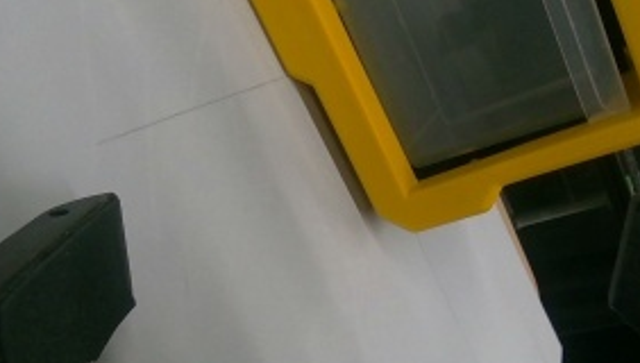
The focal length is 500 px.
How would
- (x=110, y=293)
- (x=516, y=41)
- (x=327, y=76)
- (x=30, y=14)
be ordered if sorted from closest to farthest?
(x=110, y=293) < (x=30, y=14) < (x=516, y=41) < (x=327, y=76)

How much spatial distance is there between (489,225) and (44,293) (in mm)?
322

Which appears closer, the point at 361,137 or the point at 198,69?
the point at 198,69

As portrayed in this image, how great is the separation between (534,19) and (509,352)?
21.7cm

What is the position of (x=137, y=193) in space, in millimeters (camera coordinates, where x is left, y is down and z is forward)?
(46, 3, 125)

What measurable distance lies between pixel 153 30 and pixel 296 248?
0.267 feet

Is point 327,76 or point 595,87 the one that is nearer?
point 595,87

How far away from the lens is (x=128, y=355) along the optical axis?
10.9 cm

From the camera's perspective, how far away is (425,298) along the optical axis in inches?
9.13

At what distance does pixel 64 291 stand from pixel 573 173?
5.237ft

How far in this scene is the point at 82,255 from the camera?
7.3 cm

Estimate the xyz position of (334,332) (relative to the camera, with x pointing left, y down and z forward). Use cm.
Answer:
(-0.5, 5.3, 17.0)

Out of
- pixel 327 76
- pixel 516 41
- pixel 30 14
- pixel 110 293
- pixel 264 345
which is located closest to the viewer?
pixel 110 293

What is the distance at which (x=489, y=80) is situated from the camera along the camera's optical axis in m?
0.174

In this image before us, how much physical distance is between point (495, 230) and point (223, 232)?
26.5cm

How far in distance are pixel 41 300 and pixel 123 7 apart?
0.333ft

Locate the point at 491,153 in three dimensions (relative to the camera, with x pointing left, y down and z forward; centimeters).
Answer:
(-6.4, -1.0, 18.3)

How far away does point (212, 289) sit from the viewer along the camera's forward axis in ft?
0.439

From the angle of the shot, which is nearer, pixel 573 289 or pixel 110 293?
pixel 110 293

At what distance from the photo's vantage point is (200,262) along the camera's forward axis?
13.4 cm

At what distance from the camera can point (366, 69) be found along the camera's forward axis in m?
0.192

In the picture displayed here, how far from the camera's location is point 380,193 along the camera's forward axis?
195 millimetres

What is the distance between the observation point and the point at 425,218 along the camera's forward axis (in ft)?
0.621
